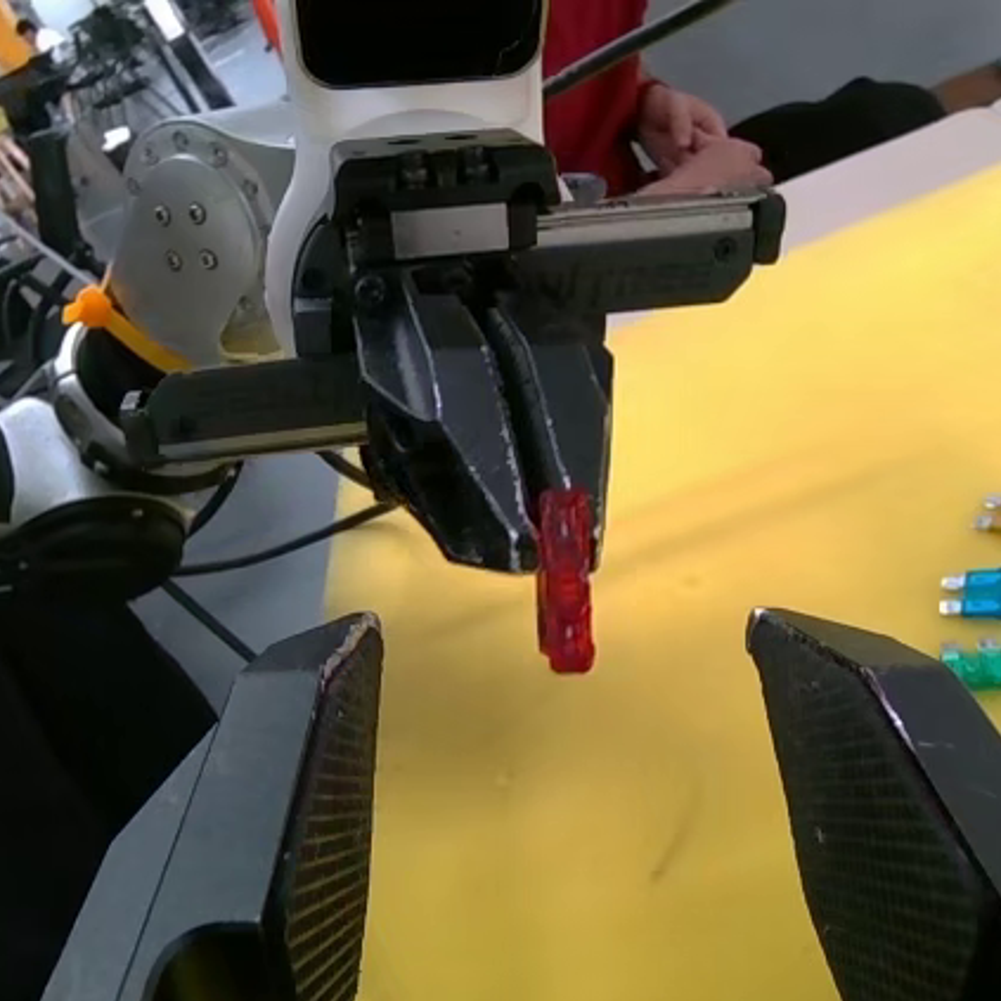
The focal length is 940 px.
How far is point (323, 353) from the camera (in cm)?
16.5
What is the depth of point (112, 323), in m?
0.277
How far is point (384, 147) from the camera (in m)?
0.156
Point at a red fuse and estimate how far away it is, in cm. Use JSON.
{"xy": [562, 609], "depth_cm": 9.5}
